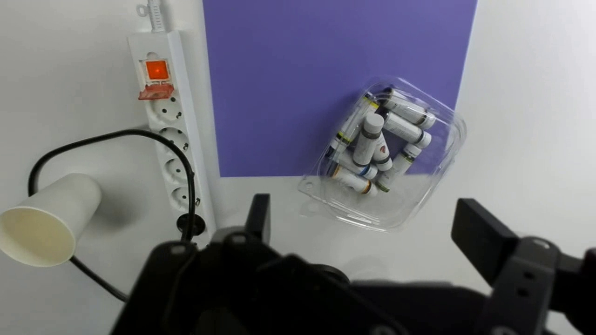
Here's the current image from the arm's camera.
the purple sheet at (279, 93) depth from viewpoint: 448 mm
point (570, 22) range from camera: 432 mm
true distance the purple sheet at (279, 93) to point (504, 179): 372 mm
